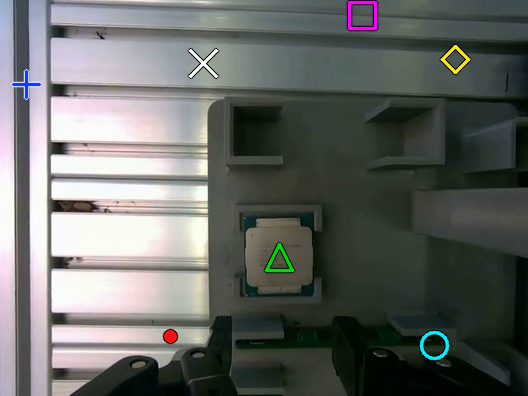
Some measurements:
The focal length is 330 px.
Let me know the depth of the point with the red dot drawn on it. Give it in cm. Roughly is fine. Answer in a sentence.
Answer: The z-distance from the camera to the point with the red dot drawn on it is 23 cm.
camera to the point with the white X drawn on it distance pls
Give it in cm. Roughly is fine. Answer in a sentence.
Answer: Relative to the camera, the point with the white X drawn on it sits at a depth of 22 cm.
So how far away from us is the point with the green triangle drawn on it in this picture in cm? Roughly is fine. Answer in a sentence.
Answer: From where the picture was taken, the point with the green triangle drawn on it is about 21 cm away.
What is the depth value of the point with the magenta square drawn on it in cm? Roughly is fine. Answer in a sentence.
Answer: The point with the magenta square drawn on it has a depth from the camera of 23 cm.
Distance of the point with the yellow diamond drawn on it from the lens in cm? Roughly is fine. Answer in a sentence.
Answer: The image puts the point with the yellow diamond drawn on it at a depth of 23 cm.
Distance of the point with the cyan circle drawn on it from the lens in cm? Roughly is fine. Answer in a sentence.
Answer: In camera coordinates, the point with the cyan circle drawn on it has a depth of 20 cm.
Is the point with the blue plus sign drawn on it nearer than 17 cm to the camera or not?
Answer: No.
